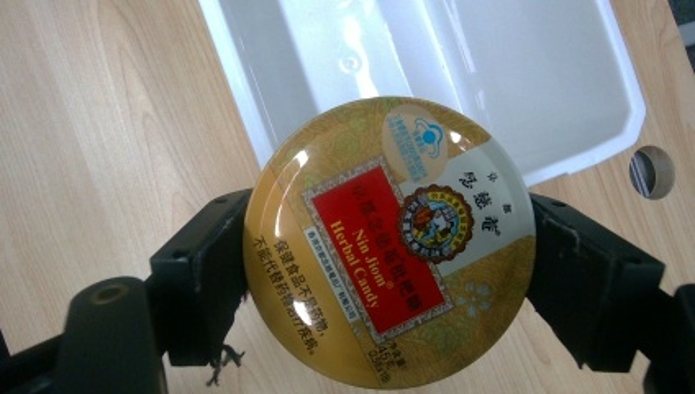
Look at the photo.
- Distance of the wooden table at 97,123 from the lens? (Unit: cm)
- 24.2 cm
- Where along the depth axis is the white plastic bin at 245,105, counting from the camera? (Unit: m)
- 0.135 m
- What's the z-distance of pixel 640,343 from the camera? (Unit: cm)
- 6.7 cm
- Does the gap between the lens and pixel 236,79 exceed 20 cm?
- no
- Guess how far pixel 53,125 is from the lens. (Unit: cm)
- 23.7 cm
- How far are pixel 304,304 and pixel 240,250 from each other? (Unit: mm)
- 20 mm
